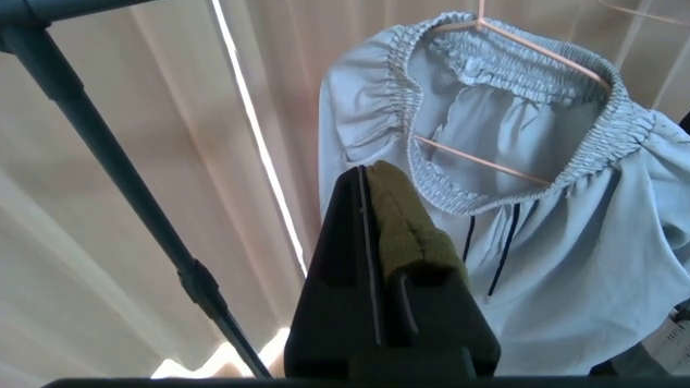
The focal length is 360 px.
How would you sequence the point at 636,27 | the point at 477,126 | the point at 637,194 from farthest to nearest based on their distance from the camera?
the point at 636,27
the point at 477,126
the point at 637,194

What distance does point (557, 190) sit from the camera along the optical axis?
0.287 m

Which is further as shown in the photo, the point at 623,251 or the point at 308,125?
the point at 308,125

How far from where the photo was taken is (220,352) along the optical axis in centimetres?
105.3

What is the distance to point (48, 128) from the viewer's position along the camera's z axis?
44.4 centimetres

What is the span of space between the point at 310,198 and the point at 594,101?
21.49 inches

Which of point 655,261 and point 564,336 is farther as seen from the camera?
point 564,336

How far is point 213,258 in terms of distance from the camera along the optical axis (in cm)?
74.3

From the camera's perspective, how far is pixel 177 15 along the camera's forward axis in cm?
41.5

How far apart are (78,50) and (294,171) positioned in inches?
14.40

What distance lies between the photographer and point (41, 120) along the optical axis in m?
0.437

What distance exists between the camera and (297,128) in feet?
2.015

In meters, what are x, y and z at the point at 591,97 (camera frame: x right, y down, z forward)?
(0.188, -0.074, 0.269)

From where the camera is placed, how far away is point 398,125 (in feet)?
1.283

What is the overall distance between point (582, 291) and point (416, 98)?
0.242 m

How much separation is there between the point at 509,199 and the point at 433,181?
8.5 cm

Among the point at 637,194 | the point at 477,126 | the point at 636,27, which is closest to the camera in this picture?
the point at 637,194

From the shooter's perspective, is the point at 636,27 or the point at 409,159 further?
the point at 636,27

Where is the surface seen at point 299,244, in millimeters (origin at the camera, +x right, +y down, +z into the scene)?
(-107, 118, 834)

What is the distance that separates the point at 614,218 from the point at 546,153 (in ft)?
0.243

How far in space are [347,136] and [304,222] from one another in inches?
15.29

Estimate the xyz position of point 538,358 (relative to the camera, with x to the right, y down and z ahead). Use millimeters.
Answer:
(238, 202, 434)

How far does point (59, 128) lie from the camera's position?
0.449 meters
